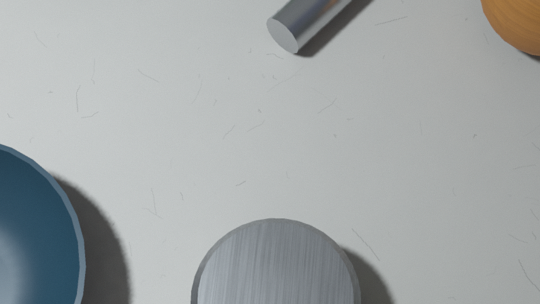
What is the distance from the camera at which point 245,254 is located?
0.392 meters

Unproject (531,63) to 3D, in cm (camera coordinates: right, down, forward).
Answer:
(16.1, -5.5, 47.7)

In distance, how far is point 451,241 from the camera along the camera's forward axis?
0.429m

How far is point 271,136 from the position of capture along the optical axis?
46.0cm

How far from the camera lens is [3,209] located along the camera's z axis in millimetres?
433

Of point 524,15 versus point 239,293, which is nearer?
point 239,293

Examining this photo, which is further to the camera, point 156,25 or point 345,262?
point 156,25

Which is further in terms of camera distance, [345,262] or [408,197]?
[408,197]

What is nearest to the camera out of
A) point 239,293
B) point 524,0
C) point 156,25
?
point 239,293

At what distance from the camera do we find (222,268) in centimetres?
39.0

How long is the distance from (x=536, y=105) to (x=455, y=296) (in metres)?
0.130

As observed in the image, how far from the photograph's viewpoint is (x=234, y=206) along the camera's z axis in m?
0.441

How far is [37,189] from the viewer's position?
1.377 feet

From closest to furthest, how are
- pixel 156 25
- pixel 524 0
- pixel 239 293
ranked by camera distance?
pixel 239 293
pixel 524 0
pixel 156 25

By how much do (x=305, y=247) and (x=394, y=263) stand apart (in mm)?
61

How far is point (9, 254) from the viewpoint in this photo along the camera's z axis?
428 mm

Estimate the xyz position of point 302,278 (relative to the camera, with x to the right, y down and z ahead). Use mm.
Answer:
(16, 63, 387)

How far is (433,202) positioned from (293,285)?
0.341 feet

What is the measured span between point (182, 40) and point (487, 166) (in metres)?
0.201

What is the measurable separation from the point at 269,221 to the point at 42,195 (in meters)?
0.125

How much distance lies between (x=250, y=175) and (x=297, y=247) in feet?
0.229

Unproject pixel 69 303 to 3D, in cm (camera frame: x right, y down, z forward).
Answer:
(-10.2, 7.6, 39.4)

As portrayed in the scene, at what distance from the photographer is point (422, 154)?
1.484 ft
